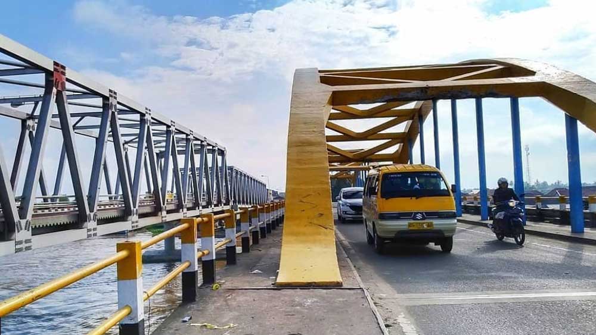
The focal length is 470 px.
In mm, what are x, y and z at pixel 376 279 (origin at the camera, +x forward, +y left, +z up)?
(7871, -1329, -1886)

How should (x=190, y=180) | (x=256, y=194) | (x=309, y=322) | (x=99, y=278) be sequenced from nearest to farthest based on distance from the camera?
(x=309, y=322)
(x=99, y=278)
(x=190, y=180)
(x=256, y=194)

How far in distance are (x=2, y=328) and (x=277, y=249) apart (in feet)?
19.3

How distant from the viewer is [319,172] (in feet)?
35.0

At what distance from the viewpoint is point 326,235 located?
8.88 m

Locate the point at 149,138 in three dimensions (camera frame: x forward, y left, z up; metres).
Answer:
(15.60, 4.96, 0.95)

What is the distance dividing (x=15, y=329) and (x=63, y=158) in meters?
8.98

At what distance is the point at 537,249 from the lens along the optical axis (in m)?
11.1

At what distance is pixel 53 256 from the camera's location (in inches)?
845

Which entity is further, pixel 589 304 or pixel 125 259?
pixel 589 304

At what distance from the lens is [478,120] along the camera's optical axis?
2152cm

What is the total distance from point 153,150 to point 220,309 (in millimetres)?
11308

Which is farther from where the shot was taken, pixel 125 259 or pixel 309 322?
pixel 309 322

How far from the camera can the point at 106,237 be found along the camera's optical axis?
3167 centimetres

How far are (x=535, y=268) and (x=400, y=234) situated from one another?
2818mm

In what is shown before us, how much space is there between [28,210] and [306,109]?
292 inches

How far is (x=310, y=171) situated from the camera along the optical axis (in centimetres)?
1073

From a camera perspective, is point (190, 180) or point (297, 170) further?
point (190, 180)

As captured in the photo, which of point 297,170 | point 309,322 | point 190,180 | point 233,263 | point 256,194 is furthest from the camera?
point 256,194

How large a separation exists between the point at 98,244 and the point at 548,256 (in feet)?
80.5

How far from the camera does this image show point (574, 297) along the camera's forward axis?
6066 mm

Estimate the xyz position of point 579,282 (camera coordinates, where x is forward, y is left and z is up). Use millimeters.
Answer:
(6984, -4206, -1718)

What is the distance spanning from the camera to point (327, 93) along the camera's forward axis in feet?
46.3
